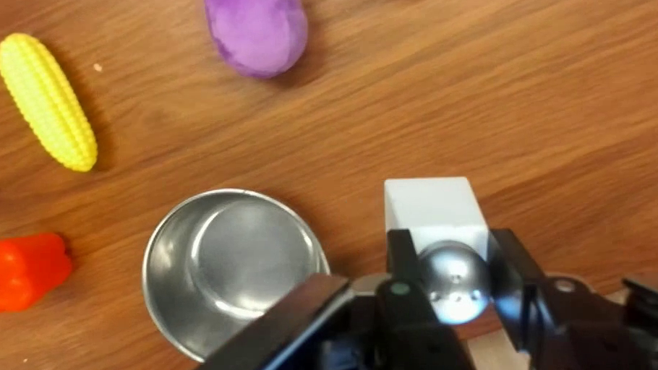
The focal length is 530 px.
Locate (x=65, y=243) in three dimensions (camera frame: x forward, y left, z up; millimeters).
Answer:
(403, 193, -44)

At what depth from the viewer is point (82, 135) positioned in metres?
0.358

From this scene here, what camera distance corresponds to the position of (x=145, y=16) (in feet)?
1.200

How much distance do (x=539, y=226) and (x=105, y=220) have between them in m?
0.311

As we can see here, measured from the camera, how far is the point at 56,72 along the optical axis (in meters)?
0.354

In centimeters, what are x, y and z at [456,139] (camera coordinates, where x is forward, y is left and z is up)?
(35.8, -8.7, 3.1)

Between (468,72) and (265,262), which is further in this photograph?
(265,262)

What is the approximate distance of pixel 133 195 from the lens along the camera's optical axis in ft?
1.281

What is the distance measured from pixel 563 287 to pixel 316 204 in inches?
10.26

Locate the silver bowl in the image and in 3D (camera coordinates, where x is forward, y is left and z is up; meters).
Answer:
(168, 274), at (0.371, 0.110, -0.062)

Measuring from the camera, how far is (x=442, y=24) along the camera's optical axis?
0.345 meters

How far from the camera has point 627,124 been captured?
343 mm

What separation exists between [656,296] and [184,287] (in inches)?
12.85

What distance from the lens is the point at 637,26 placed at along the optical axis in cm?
33.1

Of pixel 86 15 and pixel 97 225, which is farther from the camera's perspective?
pixel 97 225

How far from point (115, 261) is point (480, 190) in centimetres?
27.1

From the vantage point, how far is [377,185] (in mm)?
370
